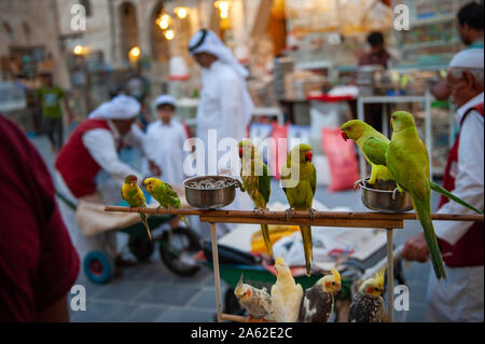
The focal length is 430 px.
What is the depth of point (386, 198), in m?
1.04
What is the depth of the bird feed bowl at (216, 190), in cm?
115.9
